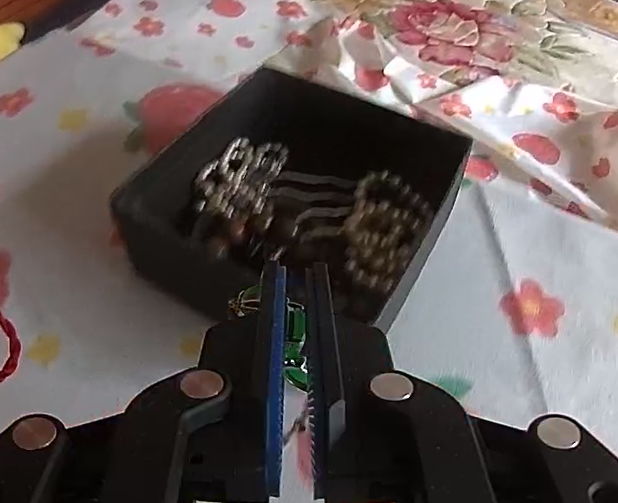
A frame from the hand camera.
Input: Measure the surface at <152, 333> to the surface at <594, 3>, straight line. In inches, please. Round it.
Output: 50
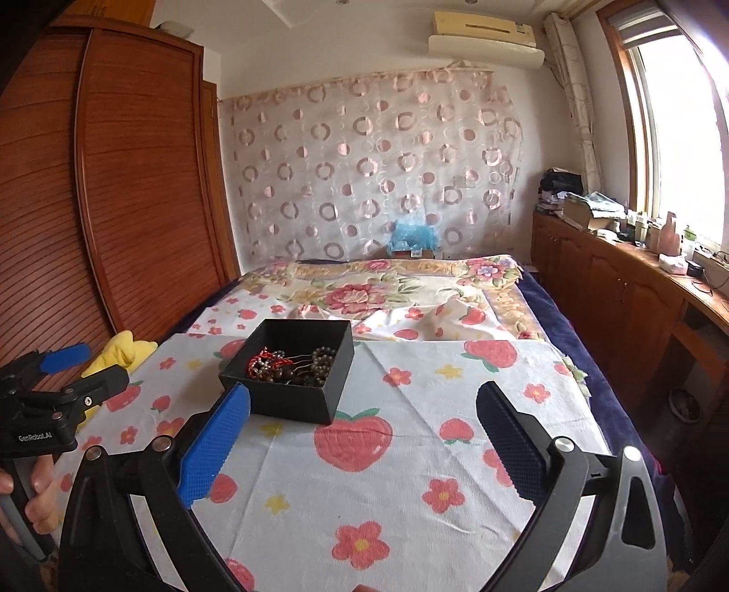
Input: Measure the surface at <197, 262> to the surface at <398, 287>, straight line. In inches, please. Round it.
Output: 38
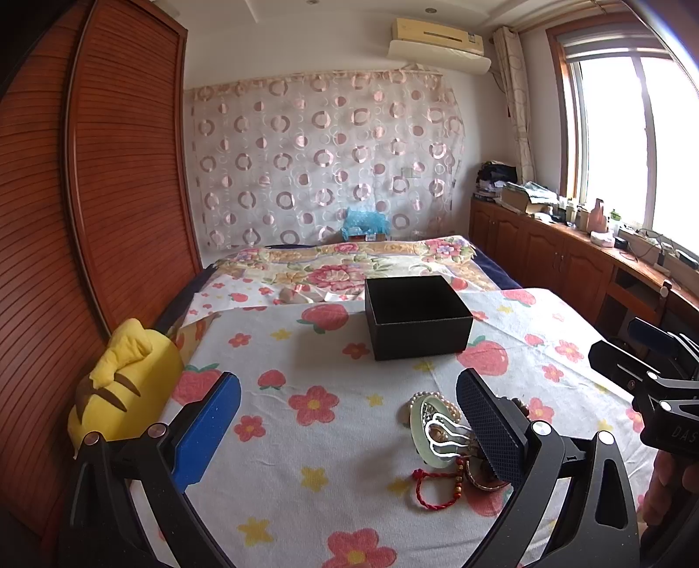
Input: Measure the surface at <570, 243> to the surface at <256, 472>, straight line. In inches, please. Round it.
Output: 66
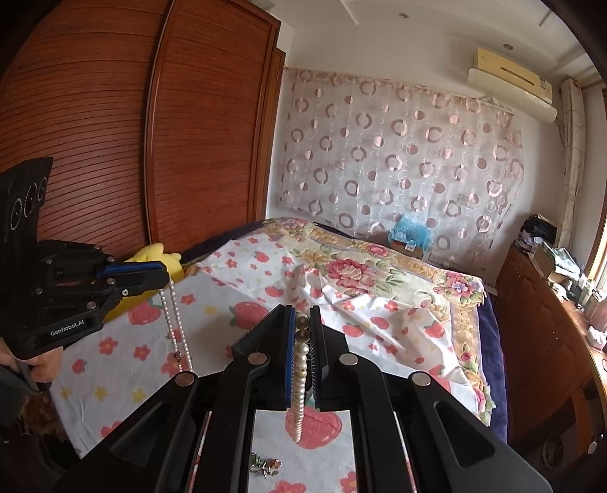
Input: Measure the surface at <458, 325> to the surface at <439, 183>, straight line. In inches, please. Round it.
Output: 52
